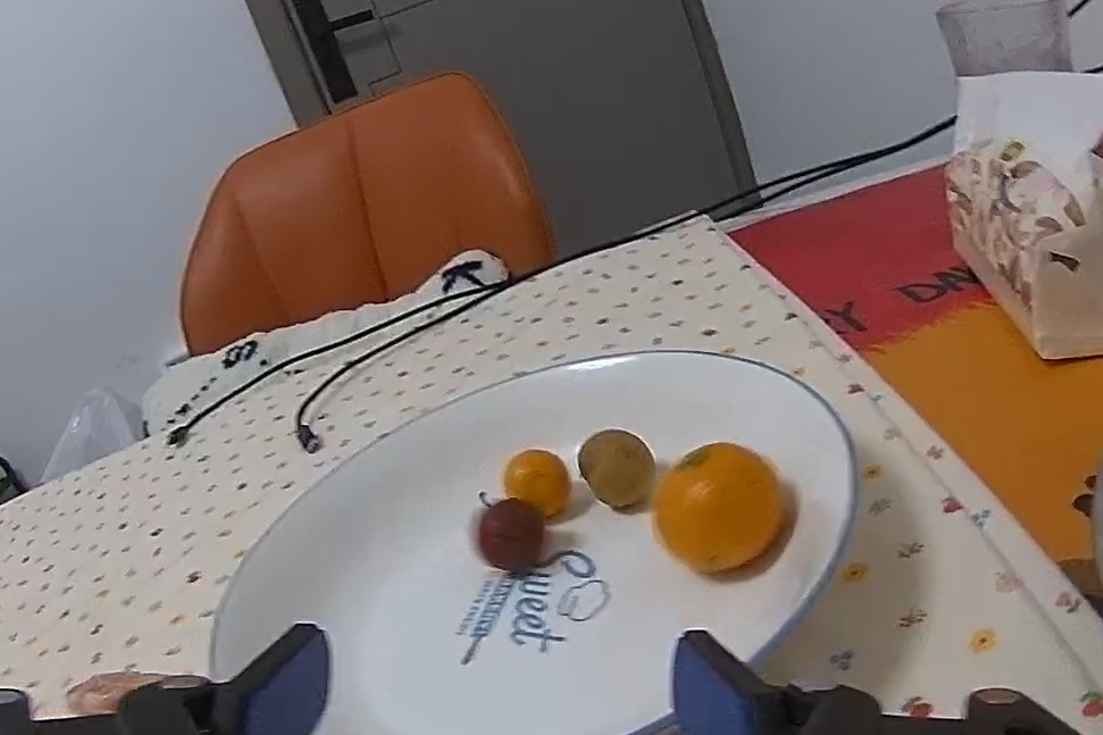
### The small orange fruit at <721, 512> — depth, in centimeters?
23.2 centimeters

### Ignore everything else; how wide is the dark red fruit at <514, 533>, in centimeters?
2.4 centimeters

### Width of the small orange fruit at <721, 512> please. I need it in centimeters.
3.8 centimeters

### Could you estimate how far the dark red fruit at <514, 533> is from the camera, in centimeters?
28.3 centimeters

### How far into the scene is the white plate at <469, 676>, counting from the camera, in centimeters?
25.3 centimeters

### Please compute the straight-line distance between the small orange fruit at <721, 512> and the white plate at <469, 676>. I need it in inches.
3.6 inches

